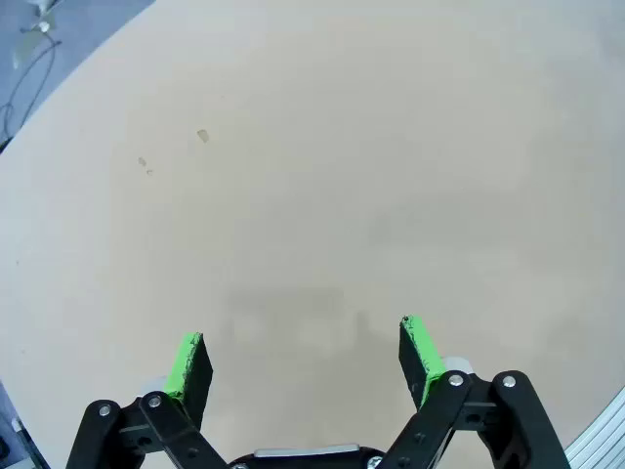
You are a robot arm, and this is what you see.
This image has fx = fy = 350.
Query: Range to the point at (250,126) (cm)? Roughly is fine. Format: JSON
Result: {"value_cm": 27}
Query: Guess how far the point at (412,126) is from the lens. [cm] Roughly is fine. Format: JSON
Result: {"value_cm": 25}
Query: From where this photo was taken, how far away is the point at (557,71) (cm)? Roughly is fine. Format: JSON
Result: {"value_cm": 24}
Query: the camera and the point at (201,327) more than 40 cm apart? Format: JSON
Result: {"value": false}
